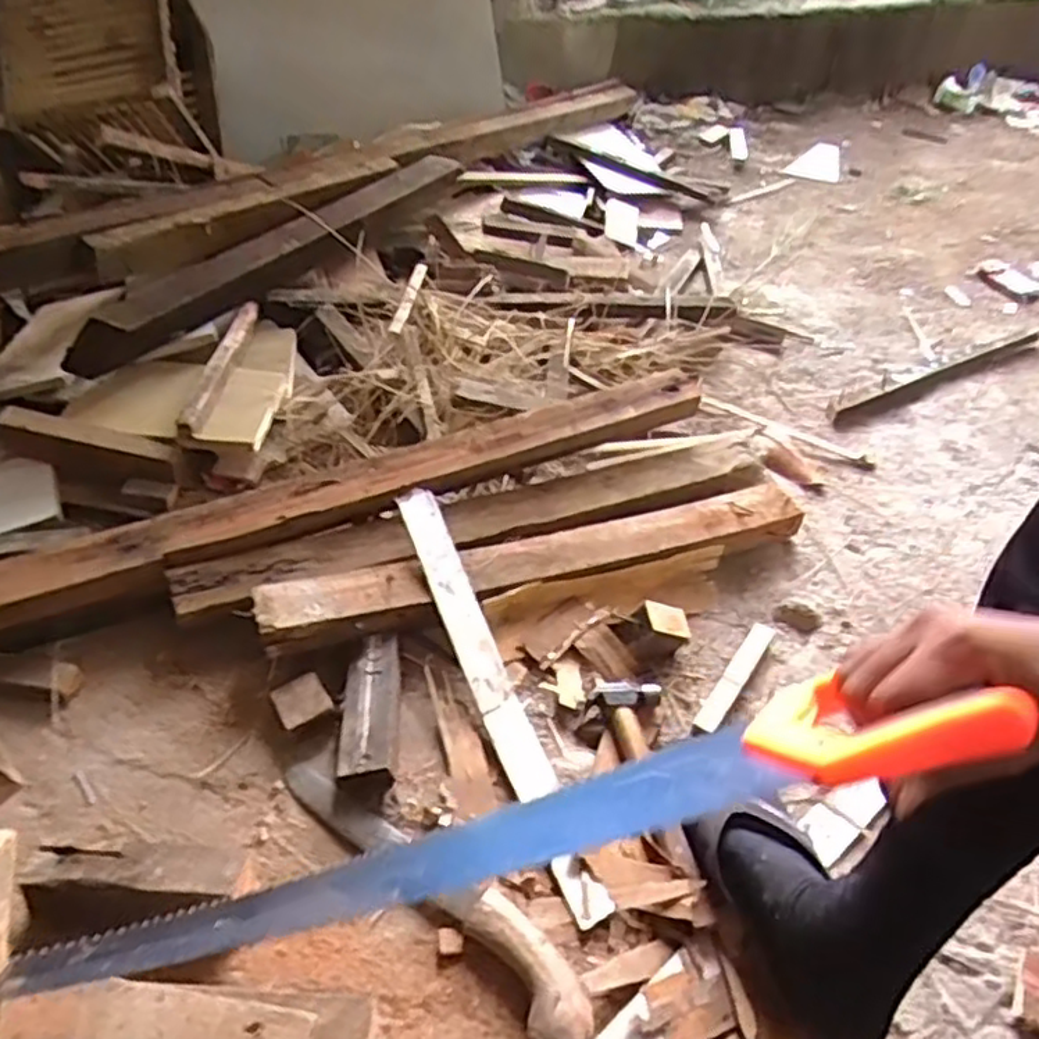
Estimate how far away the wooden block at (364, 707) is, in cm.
80.9
